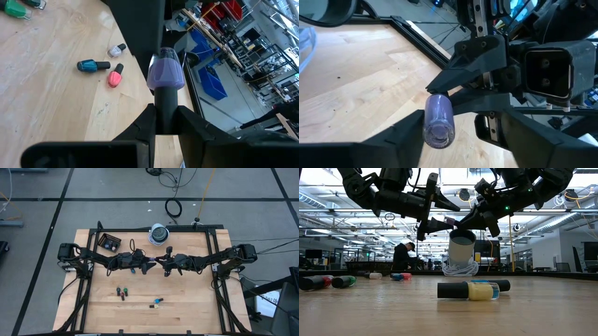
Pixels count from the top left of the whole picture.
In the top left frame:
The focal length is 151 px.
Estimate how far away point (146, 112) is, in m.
0.090
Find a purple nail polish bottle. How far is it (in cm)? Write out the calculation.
Position in the image: (166, 74)
Opposite edges: (149, 68), (181, 68)
Apparent size = 181 - 149 = 32 px
True size: about 2.3 cm
Depth = focal length * true size / apparent size = 151 * 2.3 / 32 = 10.9 cm
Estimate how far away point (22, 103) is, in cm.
18.3
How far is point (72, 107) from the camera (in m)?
0.222
